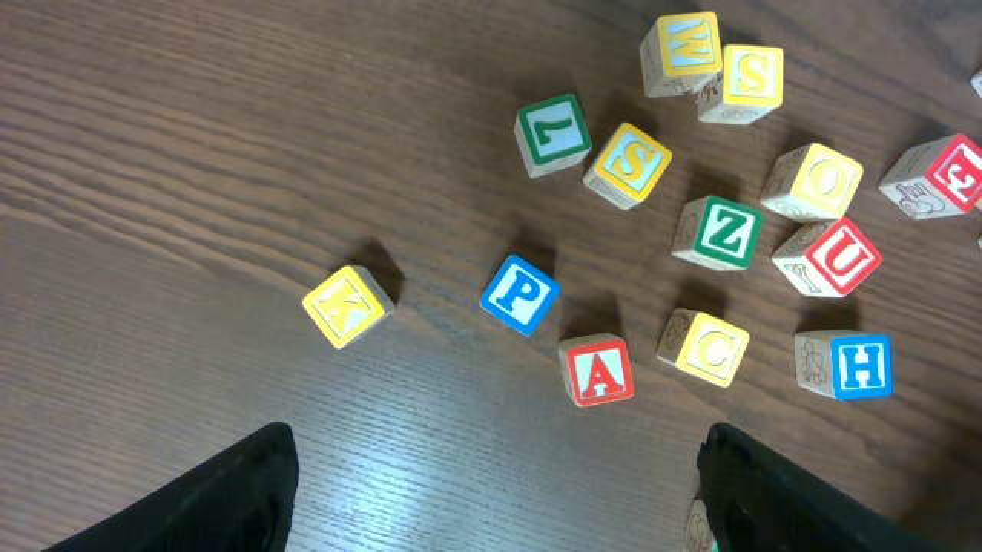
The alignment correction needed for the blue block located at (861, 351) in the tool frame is 7 inches to the right and 3 inches down.
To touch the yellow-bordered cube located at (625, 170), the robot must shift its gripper 3 inches to the right, 0 inches up and 7 inches forward.
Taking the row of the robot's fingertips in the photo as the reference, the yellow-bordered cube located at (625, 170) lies above it.
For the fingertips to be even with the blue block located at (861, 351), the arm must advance 5 inches.
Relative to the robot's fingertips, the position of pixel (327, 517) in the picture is lower.
